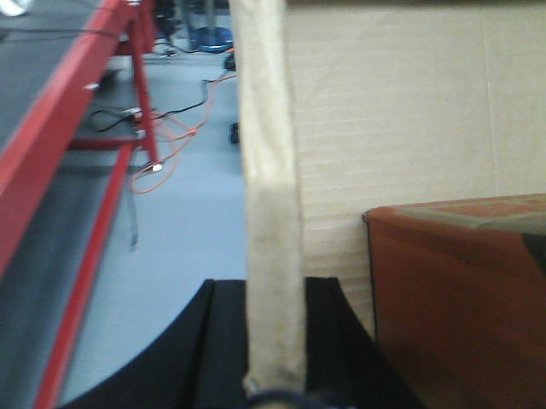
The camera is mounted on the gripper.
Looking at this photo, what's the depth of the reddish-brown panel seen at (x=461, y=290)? 18.4cm.
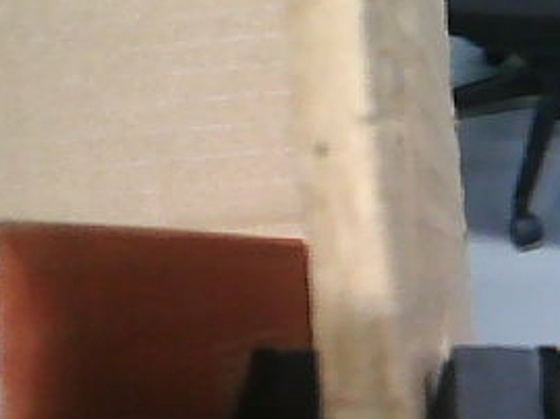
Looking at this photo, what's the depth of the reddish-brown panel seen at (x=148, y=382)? 18.0cm.
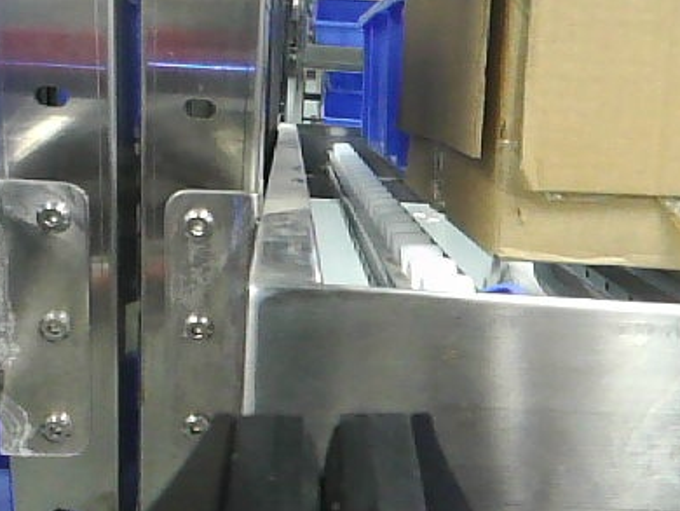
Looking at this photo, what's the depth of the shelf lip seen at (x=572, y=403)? 26.1cm.
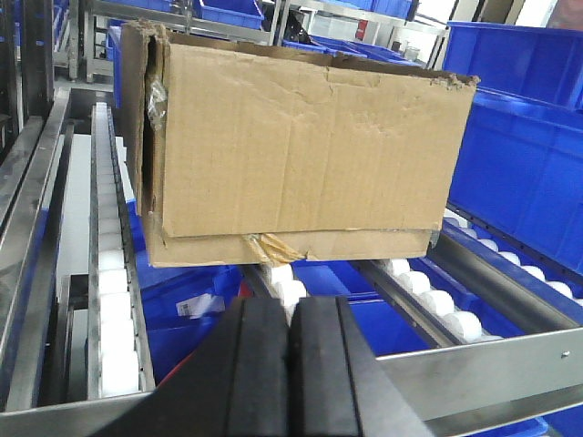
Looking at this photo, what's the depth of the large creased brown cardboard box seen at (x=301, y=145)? 40.4cm.
